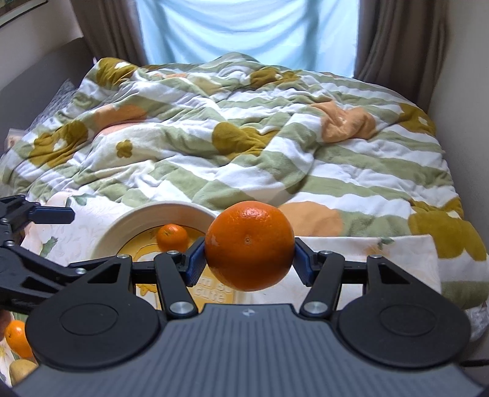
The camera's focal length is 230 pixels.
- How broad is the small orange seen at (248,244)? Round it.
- 5 cm.
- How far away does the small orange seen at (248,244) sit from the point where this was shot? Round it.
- 11 cm.
